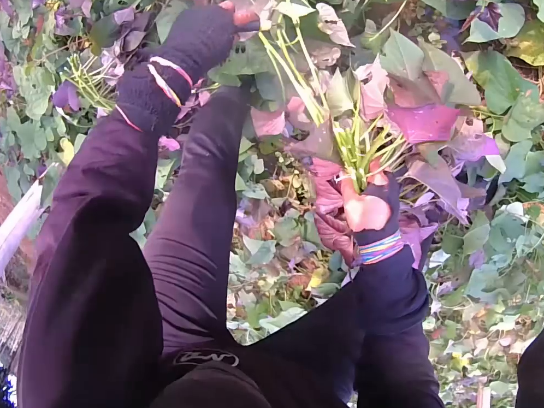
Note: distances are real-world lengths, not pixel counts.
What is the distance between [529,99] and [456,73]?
0.287 metres

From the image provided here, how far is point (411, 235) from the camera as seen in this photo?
0.448 metres

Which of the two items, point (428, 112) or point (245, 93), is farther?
point (245, 93)

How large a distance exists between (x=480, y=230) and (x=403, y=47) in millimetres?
452

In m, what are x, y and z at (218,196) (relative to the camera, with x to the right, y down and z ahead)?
(-0.083, -0.012, 0.516)

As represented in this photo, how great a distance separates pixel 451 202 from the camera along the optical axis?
0.407m

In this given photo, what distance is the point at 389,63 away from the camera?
1.130 feet

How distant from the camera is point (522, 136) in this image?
507mm

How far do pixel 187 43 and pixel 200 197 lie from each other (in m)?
0.226

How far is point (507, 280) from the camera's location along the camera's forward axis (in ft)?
2.759

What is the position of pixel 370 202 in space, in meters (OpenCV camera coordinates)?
(0.109, -0.001, 0.361)

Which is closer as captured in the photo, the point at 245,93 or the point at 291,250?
the point at 245,93

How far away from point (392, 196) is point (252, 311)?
1259mm

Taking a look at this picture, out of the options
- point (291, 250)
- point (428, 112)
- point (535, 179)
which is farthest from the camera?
point (291, 250)

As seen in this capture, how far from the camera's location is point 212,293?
19.00 inches

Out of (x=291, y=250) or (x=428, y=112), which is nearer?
(x=428, y=112)

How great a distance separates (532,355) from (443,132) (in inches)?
9.54

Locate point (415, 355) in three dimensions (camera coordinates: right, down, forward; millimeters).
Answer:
(161, 182, 342)

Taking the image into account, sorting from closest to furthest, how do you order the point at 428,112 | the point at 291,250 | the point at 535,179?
the point at 428,112 < the point at 535,179 < the point at 291,250

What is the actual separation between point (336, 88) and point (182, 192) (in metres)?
0.273

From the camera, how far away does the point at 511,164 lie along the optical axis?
0.562 m

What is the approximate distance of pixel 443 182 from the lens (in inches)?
15.80

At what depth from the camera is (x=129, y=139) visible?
0.300 meters
